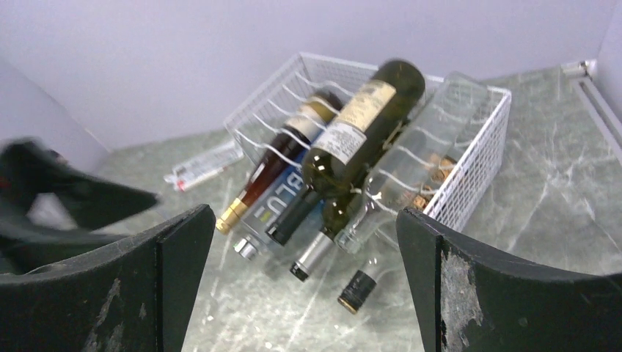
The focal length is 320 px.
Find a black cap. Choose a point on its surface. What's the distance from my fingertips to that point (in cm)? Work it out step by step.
Where the fingertips would meet: pixel (304, 214), depth ≈ 14.9 cm
Black cap: pixel (361, 285), depth ≈ 38.2 cm
Ahead = object depth − fingertip depth = 38.2 − 14.9 = 23.3 cm
Right of the fingertips ≈ 6.0 cm
Down from the fingertips ≈ 11.5 cm
Distance = √(ahead² + right² + down²) = √(23.3² + 6.0² + 11.5²) = 26.7 cm
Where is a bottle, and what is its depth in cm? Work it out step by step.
Pixel: (372, 116)
Edge pixels: (272, 239), (413, 66)
Apparent span = √((413 − 272)² + (239 − 66)²) = 223 px
True span ≈ 28.8 cm
Distance = focal length × true span ÷ apparent span = 320 × 28.8 ÷ 223 = 41.3 cm
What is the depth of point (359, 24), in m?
0.567
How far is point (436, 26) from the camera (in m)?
0.551
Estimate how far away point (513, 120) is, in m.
0.528
